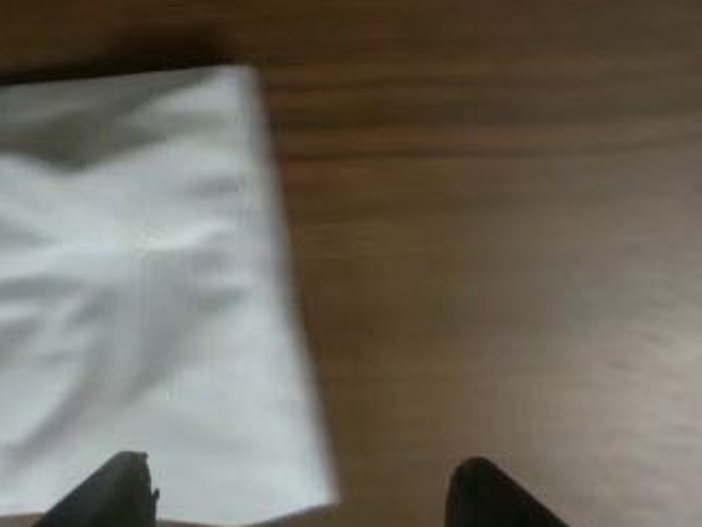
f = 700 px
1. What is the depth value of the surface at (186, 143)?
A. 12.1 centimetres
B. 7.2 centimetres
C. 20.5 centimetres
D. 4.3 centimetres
C. 20.5 centimetres
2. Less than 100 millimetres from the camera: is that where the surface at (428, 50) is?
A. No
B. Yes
A. No
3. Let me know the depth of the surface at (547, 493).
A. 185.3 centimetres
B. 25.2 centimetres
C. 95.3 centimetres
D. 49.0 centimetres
B. 25.2 centimetres
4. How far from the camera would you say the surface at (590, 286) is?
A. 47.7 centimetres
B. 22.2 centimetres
B. 22.2 centimetres
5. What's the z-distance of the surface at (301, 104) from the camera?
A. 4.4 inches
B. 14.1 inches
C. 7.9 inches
C. 7.9 inches
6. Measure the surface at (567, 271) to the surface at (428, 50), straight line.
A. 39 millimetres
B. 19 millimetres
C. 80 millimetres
C. 80 millimetres
